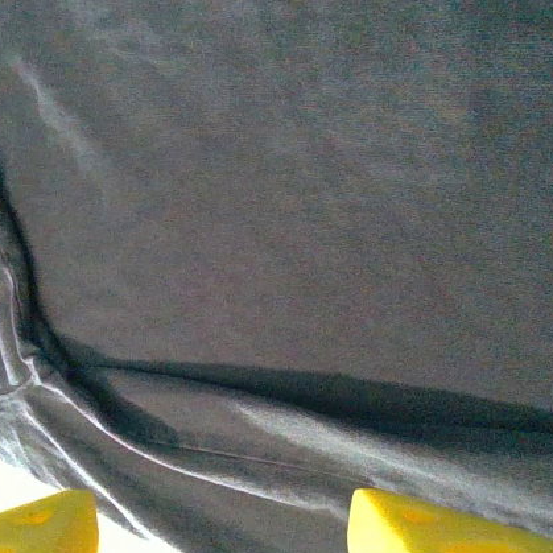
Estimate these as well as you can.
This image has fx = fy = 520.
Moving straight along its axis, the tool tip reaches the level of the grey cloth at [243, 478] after 12.3cm.
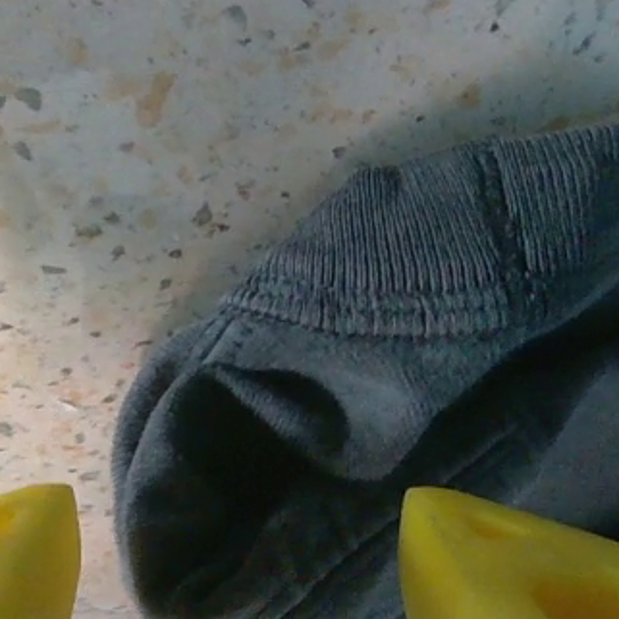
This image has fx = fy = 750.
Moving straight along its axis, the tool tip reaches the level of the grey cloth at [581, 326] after 2.7cm.
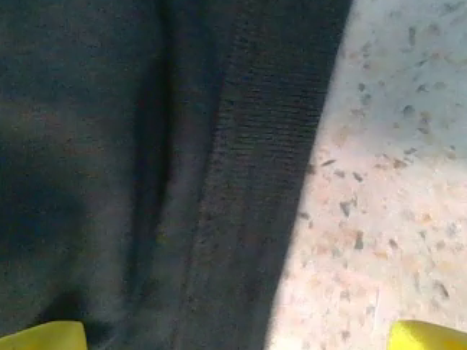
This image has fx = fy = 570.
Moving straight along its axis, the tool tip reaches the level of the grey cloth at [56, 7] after 4.9cm.
